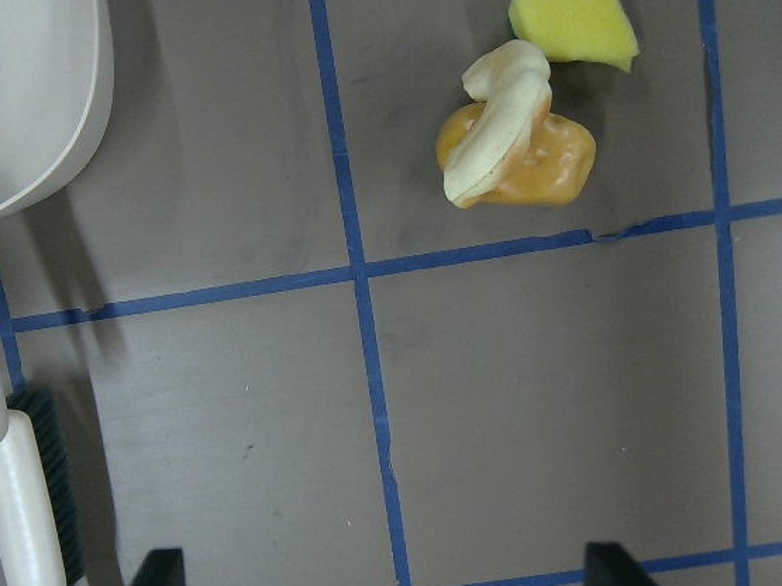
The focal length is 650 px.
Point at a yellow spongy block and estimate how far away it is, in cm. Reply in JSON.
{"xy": [572, 26], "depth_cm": 37.6}
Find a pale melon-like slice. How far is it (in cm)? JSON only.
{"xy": [502, 106], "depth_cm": 33.7}
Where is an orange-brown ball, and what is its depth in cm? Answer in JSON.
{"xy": [537, 162], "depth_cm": 36.8}
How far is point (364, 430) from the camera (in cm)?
45.0
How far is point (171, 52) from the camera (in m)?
0.414
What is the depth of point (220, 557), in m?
0.467
